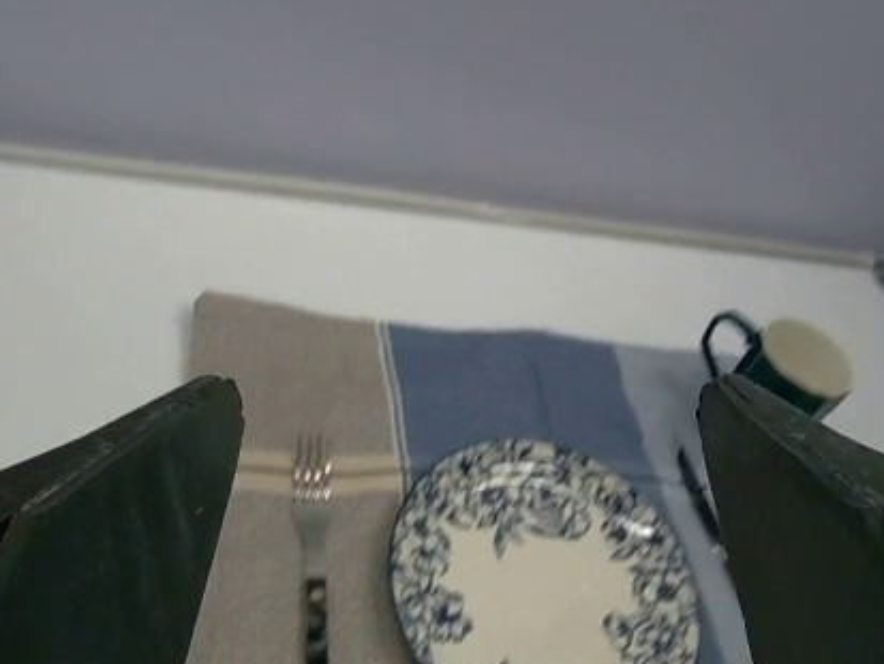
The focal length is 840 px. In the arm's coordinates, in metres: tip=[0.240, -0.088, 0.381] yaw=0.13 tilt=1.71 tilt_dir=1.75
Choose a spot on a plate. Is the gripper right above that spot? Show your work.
Plate: at (542, 583)
Going straight down, the gripper lands: below the image
Error right in the image ≈ 0.159 m
Error up in the image ≈ 0.184 m
Image right, in the arm's axes = (cos(yaw), sin(yaw)) = (cos(0.13), sin(0.13)) = (0.992, 0.130)
Image up, in the arm's axes = (-sin(yaw), cos(yaw)) = (-0.130, 0.992)
Move = error right * image right + error up * image up = 0.159 * (0.992, 0.130) + 0.184 * (-0.130, 0.992) = (0.134, 0.203) m
Goal = tip + move = (0.240, -0.088) + (0.134, 0.203) = (0.374, 0.115) m
Distance to move = sqrt(0.134^2 + 0.203^2) = 0.243 m
Lined up (within 0.02 m)? 0.243 >= 0.02, so no
